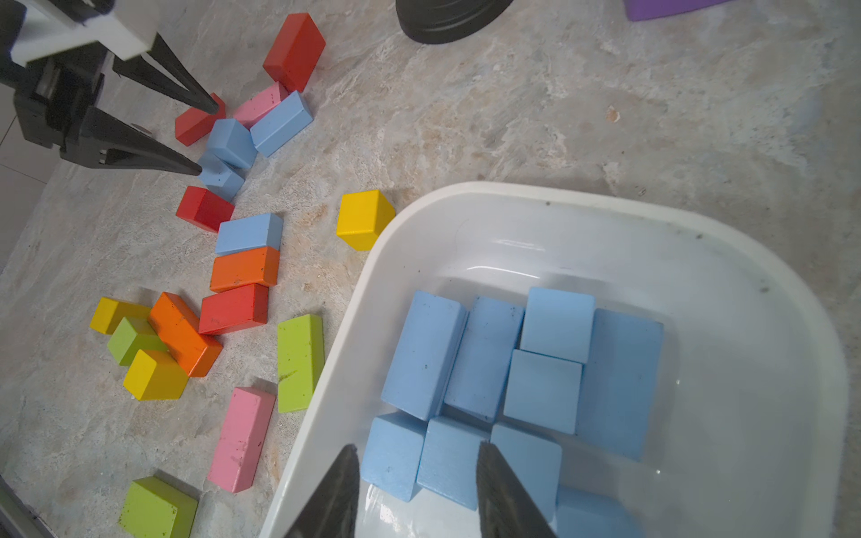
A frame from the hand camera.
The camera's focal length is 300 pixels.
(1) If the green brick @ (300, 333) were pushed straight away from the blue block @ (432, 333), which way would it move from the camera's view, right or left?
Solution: Left
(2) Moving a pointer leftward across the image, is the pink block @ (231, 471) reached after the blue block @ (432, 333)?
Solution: Yes
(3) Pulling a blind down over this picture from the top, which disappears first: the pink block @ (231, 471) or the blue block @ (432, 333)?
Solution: The blue block
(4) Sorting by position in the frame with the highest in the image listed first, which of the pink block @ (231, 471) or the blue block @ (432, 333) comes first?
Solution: The blue block
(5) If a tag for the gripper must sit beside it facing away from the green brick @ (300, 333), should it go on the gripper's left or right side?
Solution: Right
